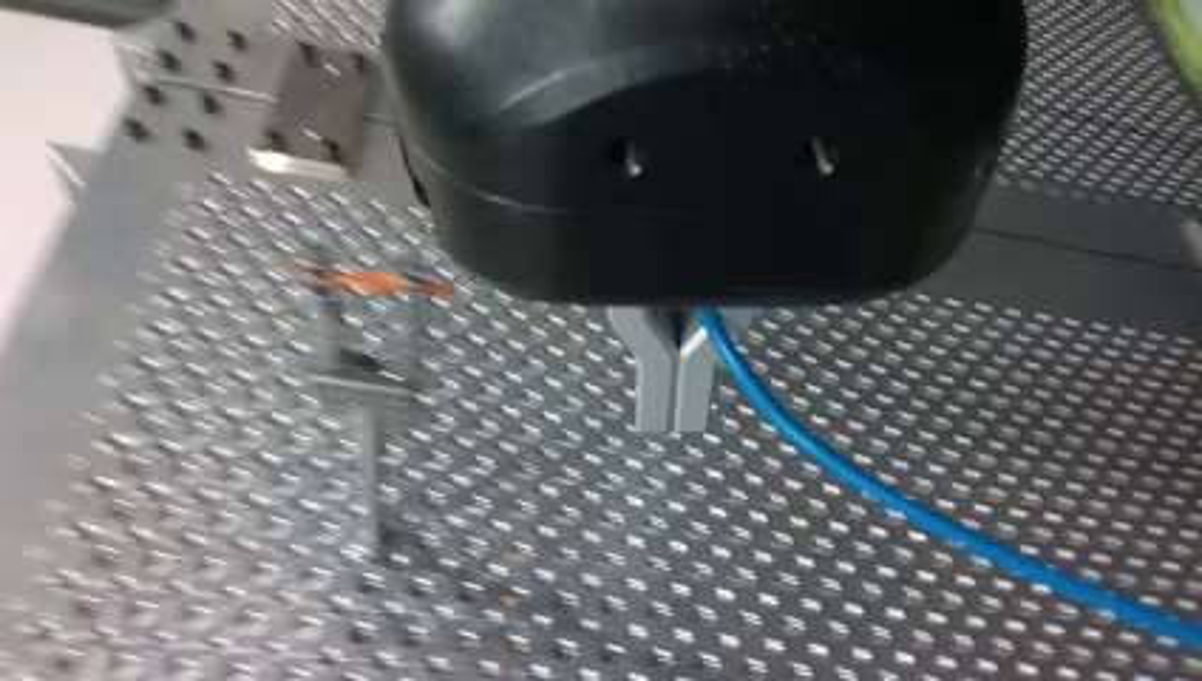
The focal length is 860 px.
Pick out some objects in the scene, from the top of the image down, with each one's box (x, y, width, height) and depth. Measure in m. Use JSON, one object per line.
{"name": "metal block", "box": [249, 43, 128, 136], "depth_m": 0.488}
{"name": "metal clamp tool", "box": [309, 247, 108, 306], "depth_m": 0.261}

